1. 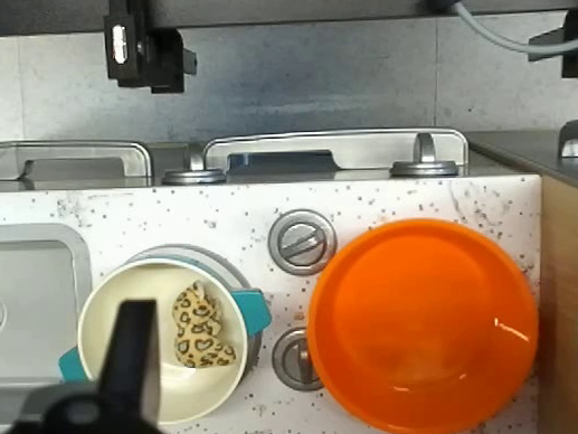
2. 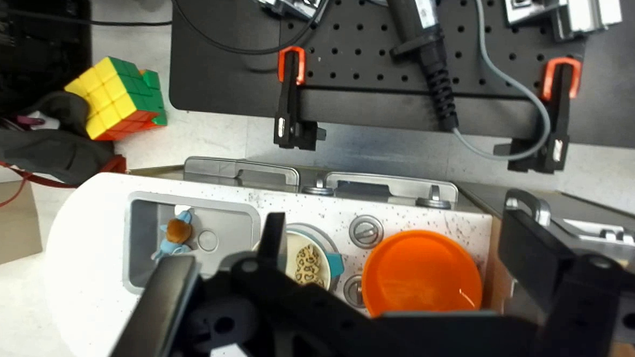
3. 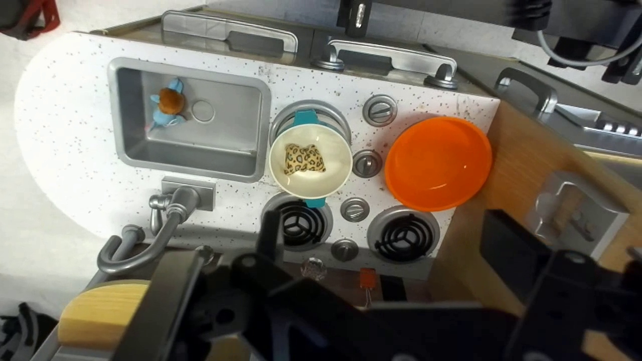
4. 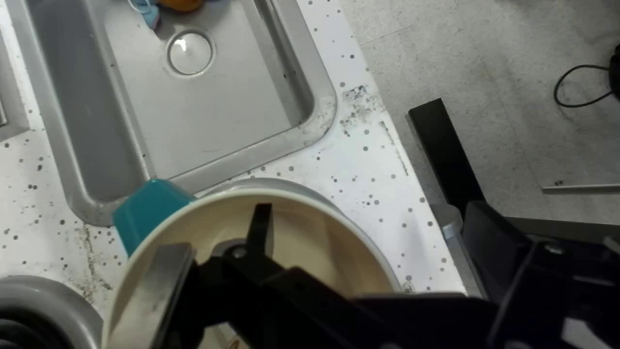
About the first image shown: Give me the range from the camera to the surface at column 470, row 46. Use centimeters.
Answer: 113.3 centimeters
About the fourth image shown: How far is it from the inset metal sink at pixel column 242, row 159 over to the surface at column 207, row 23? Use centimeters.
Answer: 13.9 centimeters
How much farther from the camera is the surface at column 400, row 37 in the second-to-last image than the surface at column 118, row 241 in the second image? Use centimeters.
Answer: 32.6 centimeters
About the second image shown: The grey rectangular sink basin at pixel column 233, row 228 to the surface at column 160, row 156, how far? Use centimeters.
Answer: 59.3 centimeters
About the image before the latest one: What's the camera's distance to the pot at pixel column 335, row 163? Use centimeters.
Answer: 55.2 centimeters
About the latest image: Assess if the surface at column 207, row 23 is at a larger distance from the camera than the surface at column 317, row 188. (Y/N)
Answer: Y
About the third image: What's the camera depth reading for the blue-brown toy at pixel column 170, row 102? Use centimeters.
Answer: 60.1 centimeters
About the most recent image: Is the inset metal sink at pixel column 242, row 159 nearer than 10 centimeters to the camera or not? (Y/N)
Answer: N
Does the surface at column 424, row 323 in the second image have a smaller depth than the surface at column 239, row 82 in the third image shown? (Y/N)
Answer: Y
